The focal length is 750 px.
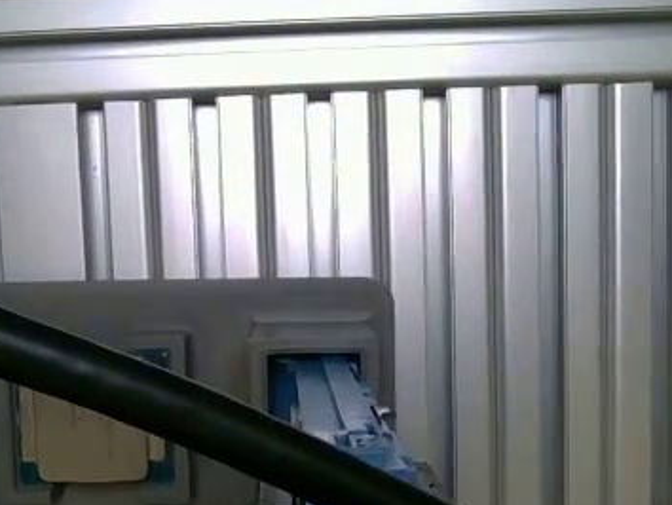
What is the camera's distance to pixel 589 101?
27.0cm

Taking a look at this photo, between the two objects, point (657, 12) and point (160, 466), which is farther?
point (657, 12)

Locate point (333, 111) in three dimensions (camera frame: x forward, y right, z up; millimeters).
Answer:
(265, -1, 49)

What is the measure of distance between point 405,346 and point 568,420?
2.54 inches

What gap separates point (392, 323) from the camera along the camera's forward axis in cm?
26.4

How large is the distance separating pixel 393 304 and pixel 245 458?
186 millimetres

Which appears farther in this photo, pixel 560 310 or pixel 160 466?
pixel 560 310

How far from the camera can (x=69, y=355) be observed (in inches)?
3.00

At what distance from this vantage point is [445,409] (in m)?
0.267

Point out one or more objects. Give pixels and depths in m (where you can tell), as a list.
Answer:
- grey holder (198, 325): 0.254 m
- disk (333, 399): 0.178 m
- black cable (63, 352)

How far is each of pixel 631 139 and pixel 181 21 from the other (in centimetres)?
16.3

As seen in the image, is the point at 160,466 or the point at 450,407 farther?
the point at 450,407

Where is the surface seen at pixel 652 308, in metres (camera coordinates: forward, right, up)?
(0.272, 0.112, -0.020)

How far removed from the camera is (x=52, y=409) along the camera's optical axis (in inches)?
9.48

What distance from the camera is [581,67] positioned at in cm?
26.9

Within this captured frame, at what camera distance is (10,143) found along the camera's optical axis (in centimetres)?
25.8

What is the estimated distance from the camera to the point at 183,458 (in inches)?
9.71

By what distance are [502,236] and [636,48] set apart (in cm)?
8.0
